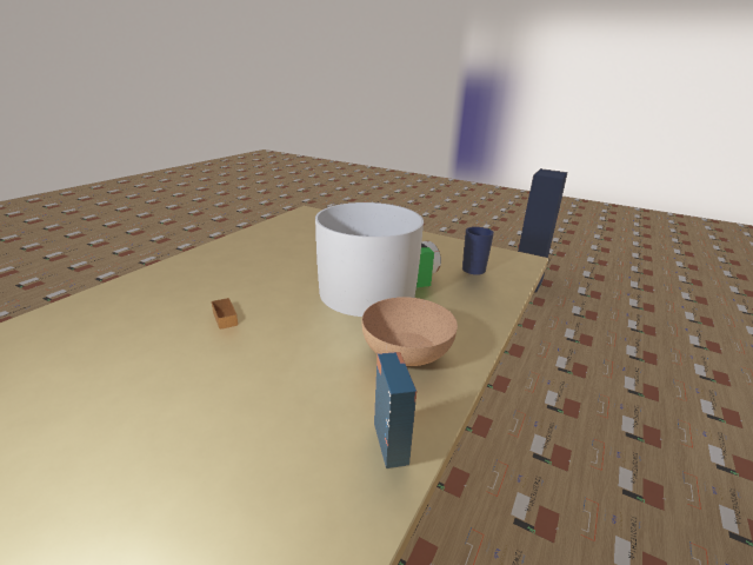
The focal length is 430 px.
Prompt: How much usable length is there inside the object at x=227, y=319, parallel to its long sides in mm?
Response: 73 millimeters.

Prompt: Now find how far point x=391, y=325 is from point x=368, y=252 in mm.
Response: 151 millimeters.

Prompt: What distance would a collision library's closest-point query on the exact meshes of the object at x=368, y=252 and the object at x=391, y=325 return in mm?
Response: 40 millimeters.

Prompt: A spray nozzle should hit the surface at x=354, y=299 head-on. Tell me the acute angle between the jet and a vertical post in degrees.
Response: 87 deg.

